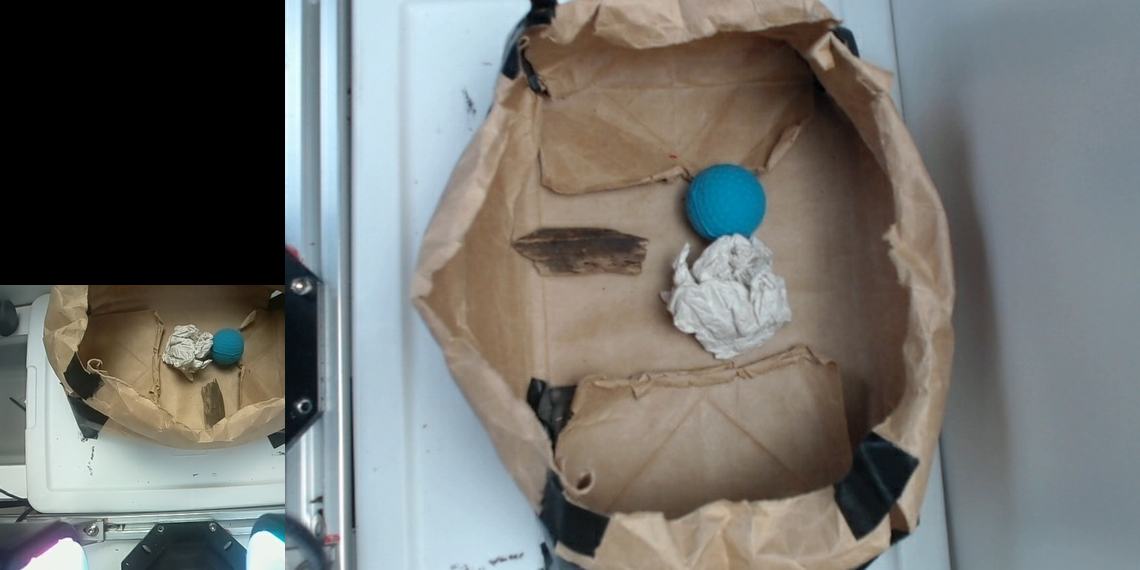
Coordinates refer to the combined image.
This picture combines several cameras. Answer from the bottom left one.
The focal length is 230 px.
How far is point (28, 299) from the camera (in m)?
0.306
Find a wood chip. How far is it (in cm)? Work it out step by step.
Pixel: (213, 402)
Edges: (203, 404), (223, 402)
Span in pixels = √((223 - 203)² + (404 - 402)²) = 20 px
Actual span ≈ 2.3 cm
Depth = focal length × actual span / span in pixels = 230 × 2.3 / 20 = 26.4 cm
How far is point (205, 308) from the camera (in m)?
0.286
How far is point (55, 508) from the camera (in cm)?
28.0
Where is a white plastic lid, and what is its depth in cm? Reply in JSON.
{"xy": [189, 473], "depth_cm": 28.0}
